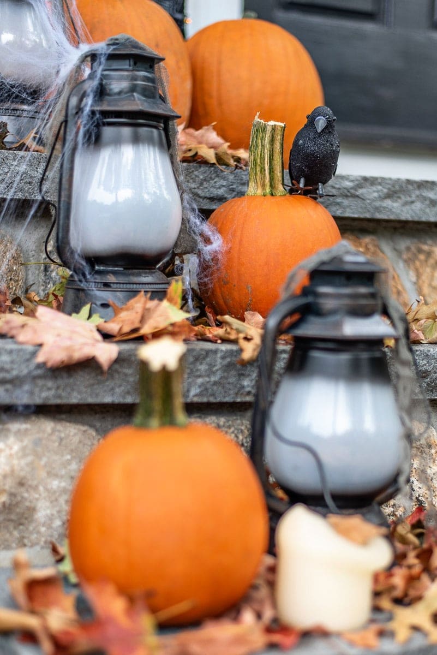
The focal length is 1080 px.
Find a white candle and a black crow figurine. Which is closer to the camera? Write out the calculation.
White candle: pixel (324, 573), depth ~ 91.1 cm
Black crow figurine: pixel (315, 153), depth ~ 137.8 cm
Compare the depths: 91.1 < 137.8
Answer: white candle
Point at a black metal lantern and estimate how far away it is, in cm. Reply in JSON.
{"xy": [331, 397], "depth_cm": 100.6}
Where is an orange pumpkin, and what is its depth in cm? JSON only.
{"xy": [168, 510], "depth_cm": 88.4}
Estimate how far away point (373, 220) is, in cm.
178.7
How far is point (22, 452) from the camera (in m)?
1.142
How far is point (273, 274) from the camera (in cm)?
137.3
